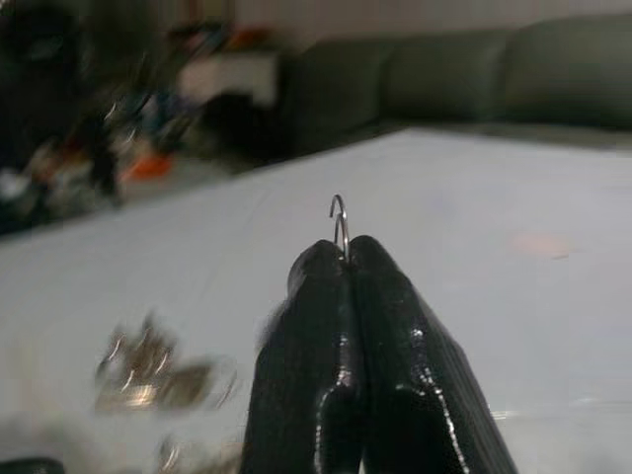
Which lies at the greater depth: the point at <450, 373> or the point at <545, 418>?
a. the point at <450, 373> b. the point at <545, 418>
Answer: b.
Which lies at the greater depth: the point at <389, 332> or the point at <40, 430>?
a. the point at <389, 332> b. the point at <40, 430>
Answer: b.
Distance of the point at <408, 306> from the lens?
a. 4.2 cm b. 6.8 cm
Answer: b.
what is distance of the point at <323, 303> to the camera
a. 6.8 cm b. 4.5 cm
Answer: a.
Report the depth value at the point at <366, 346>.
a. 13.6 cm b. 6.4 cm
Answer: b.
